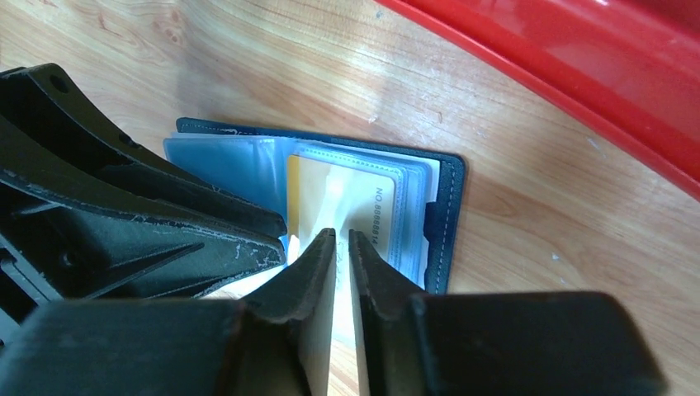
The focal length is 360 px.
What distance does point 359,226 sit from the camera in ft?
0.494

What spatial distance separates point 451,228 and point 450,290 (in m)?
0.030

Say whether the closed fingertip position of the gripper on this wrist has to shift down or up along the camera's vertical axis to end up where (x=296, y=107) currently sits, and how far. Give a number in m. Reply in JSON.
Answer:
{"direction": "up", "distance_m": 0.058}

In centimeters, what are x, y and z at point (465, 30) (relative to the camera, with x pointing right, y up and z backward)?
(2.8, 3.9, -8.2)

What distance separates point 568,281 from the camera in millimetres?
121

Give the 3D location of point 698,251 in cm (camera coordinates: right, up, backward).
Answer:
(10.0, -1.6, -10.0)

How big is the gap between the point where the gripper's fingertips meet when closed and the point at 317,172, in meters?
0.029

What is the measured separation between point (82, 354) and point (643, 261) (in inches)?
5.45

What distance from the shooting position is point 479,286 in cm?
14.0

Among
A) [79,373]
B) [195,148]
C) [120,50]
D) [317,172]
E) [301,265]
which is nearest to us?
[79,373]

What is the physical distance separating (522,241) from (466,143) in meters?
0.040

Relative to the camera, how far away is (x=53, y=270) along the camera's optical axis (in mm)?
127

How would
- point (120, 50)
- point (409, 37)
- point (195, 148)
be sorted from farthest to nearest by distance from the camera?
point (120, 50)
point (195, 148)
point (409, 37)

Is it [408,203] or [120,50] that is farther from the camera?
[120,50]

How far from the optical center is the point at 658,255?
105 mm

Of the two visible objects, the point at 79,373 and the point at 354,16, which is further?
the point at 354,16

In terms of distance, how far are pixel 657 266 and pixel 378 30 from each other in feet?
0.390

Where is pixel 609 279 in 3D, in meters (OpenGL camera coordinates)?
(0.086, -0.027, -0.114)

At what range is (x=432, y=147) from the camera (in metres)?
0.133

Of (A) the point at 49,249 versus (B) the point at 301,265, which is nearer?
(B) the point at 301,265

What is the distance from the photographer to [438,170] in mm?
133

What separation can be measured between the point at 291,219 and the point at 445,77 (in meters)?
0.093

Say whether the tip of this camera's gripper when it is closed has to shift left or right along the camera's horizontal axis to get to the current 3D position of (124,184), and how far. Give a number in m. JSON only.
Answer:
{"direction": "left", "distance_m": 0.086}

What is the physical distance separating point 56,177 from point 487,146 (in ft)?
0.478

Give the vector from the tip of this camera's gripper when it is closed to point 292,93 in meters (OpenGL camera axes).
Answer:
(-0.019, 0.065, -0.012)

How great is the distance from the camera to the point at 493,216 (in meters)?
0.129

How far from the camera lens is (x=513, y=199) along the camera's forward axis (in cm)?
12.3
